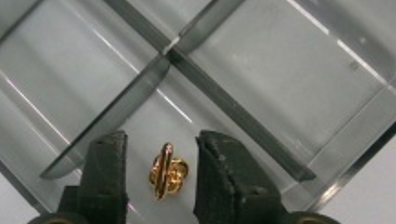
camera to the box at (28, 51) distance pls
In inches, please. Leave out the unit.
6
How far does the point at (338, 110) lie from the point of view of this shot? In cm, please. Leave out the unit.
15
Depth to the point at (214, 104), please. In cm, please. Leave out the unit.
15
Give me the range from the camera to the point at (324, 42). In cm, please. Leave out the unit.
15
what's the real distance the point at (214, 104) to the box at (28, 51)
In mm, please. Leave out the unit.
75
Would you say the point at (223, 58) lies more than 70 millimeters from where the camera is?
Yep.
